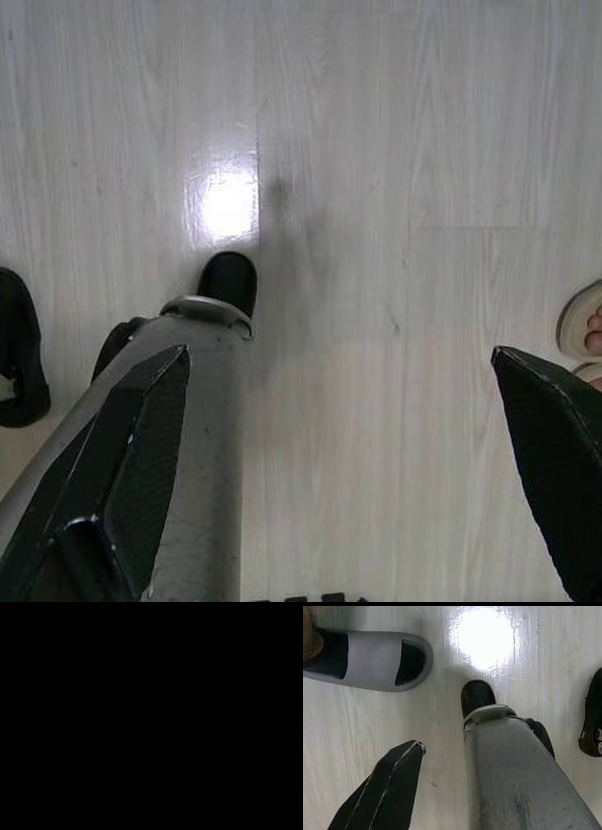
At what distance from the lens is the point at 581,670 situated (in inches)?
23.52

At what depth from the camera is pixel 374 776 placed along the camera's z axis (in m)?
0.090

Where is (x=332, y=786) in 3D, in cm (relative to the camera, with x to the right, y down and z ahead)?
(-24.0, 13.7, 67.1)

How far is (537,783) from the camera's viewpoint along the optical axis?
16.1 centimetres

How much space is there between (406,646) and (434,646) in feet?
0.196

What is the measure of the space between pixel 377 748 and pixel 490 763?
1.595ft

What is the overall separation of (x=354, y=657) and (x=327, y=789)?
292 mm

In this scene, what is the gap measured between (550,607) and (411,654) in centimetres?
27.7

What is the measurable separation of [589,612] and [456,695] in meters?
0.307

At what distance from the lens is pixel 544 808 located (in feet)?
0.471

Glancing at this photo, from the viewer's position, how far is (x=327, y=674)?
554 mm

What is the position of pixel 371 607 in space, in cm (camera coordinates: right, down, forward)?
(-14.7, -20.2, 57.6)

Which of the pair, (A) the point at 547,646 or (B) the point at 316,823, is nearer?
(A) the point at 547,646

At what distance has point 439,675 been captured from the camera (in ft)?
1.998

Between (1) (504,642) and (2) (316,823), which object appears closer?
(1) (504,642)

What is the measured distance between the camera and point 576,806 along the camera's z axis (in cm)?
14.3

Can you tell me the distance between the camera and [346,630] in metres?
0.586

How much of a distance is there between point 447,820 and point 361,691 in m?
0.329

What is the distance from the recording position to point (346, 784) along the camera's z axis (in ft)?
2.195

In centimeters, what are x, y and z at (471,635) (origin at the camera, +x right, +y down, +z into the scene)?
(3.8, -15.8, 58.5)
